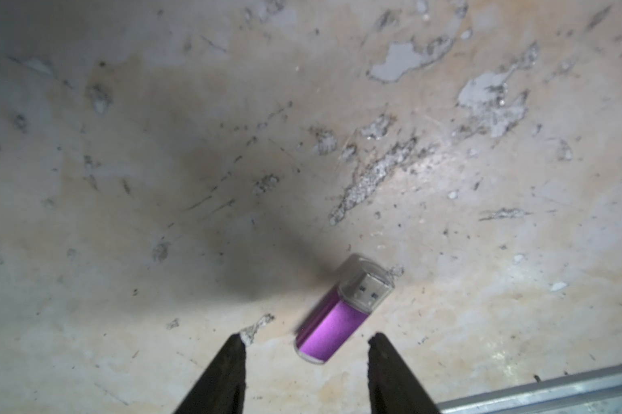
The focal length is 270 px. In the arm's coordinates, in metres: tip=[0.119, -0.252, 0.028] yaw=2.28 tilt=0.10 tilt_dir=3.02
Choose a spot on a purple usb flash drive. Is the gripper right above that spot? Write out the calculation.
Purple usb flash drive: at (352, 300)
Where the gripper would land: (313, 302)
Offset right in the picture ≈ 0.015 m
Offset up in the picture ≈ 0.005 m
Picture right, in the arm's axes = (cos(yaw), sin(yaw)) = (cos(2.28), sin(2.28)) = (-0.651, 0.759)
Picture up, in the arm's axes = (-sin(yaw), cos(yaw)) = (-0.759, -0.651)
Move = offset right × picture right + offset up × picture up = 0.015 × (-0.651, 0.759) + 0.005 × (-0.759, -0.651) = (-0.014, 0.008) m
Goal = tip + move = (0.119, -0.252) + (-0.014, 0.008) = (0.105, -0.244) m
Length of the move = √((-0.014)² + 0.008²) = 0.016 m
Lined up (within 0.02 m)? 0.016 < 0.02, so yes
